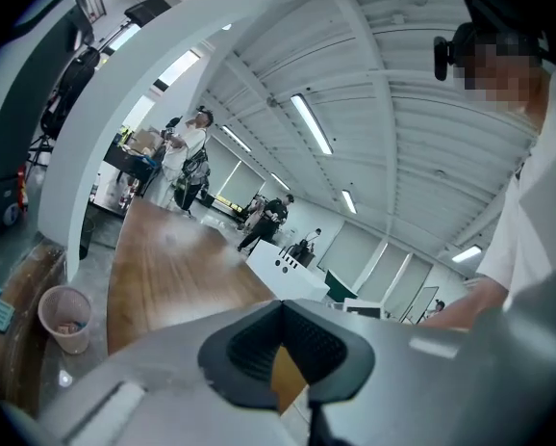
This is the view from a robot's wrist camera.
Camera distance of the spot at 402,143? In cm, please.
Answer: Approx. 154.1 centimetres
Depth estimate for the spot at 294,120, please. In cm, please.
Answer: Approx. 253.1 centimetres
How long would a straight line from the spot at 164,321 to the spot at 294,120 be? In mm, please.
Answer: Approx. 3260 millimetres
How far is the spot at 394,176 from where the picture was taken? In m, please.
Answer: Approx. 2.061 metres
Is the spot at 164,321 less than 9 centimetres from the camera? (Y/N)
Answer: N
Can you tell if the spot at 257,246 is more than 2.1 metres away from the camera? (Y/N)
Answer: Y
